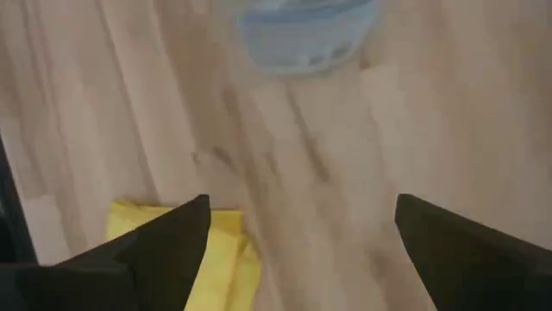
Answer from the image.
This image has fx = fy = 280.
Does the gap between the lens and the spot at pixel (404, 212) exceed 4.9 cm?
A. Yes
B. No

A

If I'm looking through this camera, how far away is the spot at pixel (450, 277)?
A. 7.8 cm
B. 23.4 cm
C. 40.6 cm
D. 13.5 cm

A

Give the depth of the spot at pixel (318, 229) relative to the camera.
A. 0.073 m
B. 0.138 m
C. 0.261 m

C

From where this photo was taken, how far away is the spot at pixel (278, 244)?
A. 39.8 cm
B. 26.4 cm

B

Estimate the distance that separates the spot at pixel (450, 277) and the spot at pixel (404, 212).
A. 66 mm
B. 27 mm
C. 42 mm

B

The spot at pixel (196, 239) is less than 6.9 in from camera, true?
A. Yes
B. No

A

